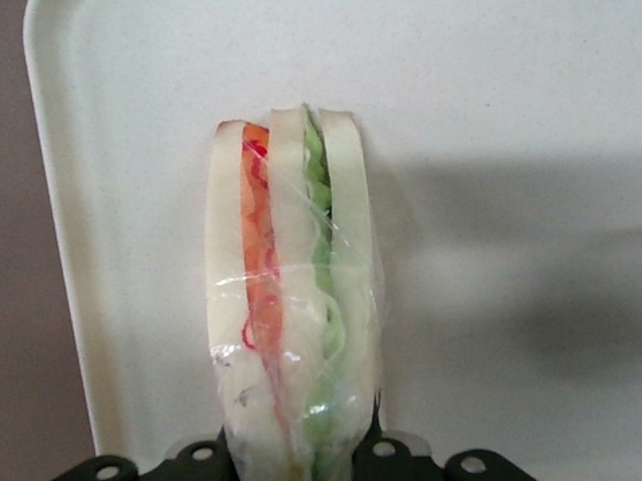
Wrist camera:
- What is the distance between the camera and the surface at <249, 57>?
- Close to 17.8 cm.
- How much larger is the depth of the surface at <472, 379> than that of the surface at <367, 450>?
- Roughly 8.2 cm.
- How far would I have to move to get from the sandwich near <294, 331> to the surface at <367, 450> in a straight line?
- Around 3.1 cm.
